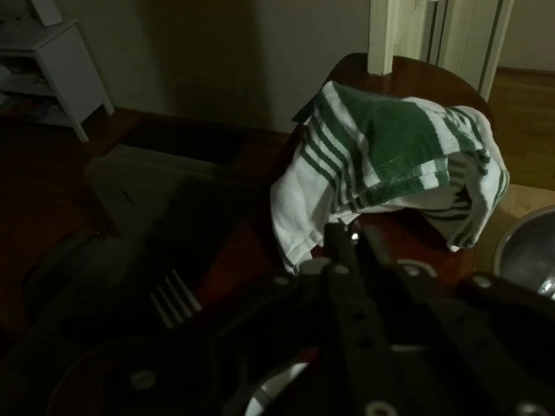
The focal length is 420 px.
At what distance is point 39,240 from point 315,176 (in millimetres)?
1955

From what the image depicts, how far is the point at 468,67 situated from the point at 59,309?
1.823 metres

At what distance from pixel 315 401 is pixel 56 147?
2.869 metres

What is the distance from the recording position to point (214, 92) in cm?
242.0

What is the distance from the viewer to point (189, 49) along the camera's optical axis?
7.485 feet

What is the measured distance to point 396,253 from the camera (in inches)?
18.22

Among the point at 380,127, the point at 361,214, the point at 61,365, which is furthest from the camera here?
the point at 61,365

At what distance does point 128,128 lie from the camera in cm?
263.8

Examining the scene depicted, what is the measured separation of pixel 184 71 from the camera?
240.3 cm

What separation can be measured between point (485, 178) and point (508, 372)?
309 millimetres

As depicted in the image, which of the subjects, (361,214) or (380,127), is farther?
(361,214)

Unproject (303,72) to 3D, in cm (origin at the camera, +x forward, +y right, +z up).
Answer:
(210.3, 12.7, 67.2)

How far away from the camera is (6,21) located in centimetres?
254.2

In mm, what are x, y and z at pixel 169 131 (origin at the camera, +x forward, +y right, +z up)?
(2550, -651, 463)

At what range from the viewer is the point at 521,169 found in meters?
2.008

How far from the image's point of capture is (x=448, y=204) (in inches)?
17.24

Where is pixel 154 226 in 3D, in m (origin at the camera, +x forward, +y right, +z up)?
(1.293, -0.378, -0.056)

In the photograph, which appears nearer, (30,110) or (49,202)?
(49,202)

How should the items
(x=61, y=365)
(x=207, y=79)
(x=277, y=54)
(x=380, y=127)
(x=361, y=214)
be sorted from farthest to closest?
(x=207, y=79)
(x=277, y=54)
(x=61, y=365)
(x=361, y=214)
(x=380, y=127)

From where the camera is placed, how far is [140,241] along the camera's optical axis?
1.366 m

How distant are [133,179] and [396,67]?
2.594ft

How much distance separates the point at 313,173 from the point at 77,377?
0.707 meters

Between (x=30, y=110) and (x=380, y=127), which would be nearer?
(x=380, y=127)
